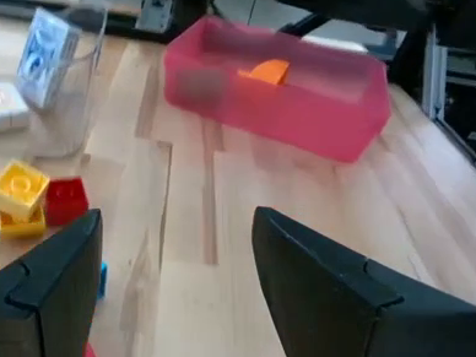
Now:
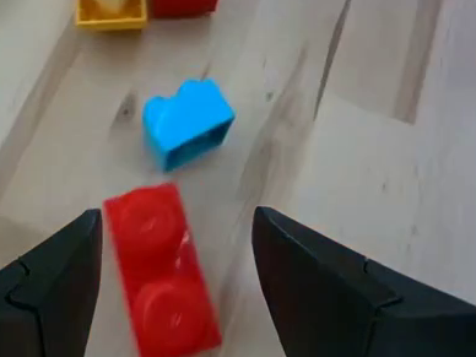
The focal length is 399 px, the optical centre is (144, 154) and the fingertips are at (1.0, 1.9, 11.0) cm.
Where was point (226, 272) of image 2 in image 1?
out of view
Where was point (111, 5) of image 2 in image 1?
[22, 215]
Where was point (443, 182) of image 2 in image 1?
[242, 295]
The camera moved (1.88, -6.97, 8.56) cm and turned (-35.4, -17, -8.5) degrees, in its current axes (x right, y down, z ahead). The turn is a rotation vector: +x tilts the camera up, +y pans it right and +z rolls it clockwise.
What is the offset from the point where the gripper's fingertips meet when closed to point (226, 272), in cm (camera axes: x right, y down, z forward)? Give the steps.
Match in image 1: out of view, so can't triangulate
Depth ~ 16.4 cm
Right of the camera = (x - centre x) * depth / focal length = (226 - 144) * 16.4 / 399 = 3.4 cm
Down from the camera = (y - centre y) * depth / focal length = (272 - 154) * 16.4 / 399 = 4.9 cm
Offset = (right, down, depth) - fingertips = (3.4, 4.9, 16.4) - (1.0, 1.9, 11.0) = (2.4, 3.0, 5.4) cm
Between the fingers? no
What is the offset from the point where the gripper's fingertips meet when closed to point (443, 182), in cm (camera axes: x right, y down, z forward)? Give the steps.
Match in image 1: (242, 295)
Lens distortion: small
Corrected for the turn = (242, 295) rotated by (35.4, 17, 8.5) degrees = (373, 65)
Shift in y = 65 - 182 = -117 px
Pixels from centre = 65 - 154 = -89 px
Depth = (focal length * move down - pixels from centre * move ahead) / shift = (399 * (-6.97) - (-89) * 8.56) / (-117) = (-2781.03 - (-761.84)) / (-117) = -2019.19 / (-117) = 17.3 cm
Right of the camera = (x - centre x) * depth / focal length = (443 - 144) * 17.3 / 399 = 13.0 cm
Down from the camera = (y - centre y) * depth / focal length = (182 - 154) * 17.3 / 399 = 1.2 cm
Offset = (right, down, depth) - fingertips = (13.0, 1.2, 17.3) - (1.0, 1.9, 11.0) = (12.0, -0.7, 6.3) cm
Between the fingers? no
